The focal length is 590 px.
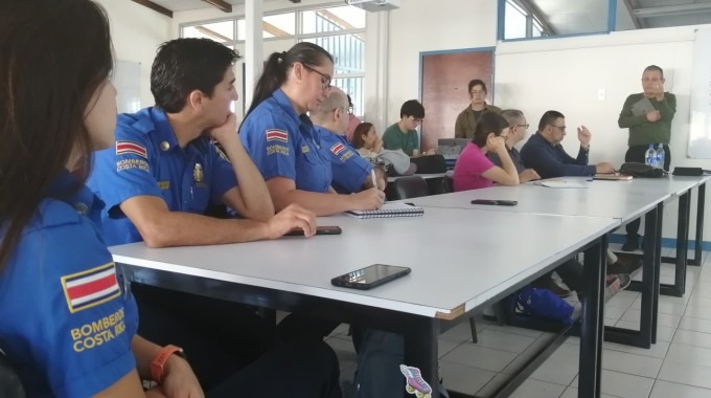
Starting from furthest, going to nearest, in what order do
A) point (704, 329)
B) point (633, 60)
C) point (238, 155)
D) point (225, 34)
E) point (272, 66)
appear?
1. point (225, 34)
2. point (633, 60)
3. point (704, 329)
4. point (272, 66)
5. point (238, 155)

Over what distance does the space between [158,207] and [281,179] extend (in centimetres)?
55

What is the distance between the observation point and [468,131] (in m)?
5.88

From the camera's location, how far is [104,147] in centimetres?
75

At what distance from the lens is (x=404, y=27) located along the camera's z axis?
22.6 ft

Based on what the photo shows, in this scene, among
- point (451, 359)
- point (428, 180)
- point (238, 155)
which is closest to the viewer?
point (238, 155)

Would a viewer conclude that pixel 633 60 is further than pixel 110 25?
Yes

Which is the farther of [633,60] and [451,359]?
[633,60]

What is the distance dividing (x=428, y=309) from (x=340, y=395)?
46cm

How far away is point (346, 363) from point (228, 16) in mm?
7158

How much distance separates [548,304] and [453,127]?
4.39m

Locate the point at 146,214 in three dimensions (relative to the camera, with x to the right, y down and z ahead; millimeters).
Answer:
(-450, 33, 1273)

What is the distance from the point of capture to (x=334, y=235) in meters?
1.45

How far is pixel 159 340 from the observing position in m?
1.32

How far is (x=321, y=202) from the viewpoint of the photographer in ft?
5.91

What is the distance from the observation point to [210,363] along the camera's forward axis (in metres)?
1.34

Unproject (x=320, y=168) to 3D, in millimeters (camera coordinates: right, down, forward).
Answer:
(-123, -108, 2066)

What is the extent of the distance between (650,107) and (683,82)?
20.4 inches

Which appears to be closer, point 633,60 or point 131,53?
point 633,60

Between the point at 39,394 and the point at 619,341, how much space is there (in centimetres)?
262

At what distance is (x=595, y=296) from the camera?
5.36ft

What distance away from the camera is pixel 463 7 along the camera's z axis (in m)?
6.47

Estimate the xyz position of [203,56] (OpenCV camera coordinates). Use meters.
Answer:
(-0.39, -0.37, 1.53)
